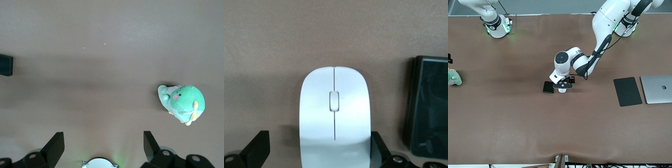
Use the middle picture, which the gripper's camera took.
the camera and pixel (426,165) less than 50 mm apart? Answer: no
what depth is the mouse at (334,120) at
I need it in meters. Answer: Depth: 0.130 m.
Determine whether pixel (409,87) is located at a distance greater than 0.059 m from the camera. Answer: yes
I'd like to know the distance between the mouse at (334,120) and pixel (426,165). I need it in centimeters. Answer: That's roughly 6.5 cm.
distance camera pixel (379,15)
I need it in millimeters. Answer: 141 mm from the camera.
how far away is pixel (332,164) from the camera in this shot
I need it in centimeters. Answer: Close to 13.4 cm.
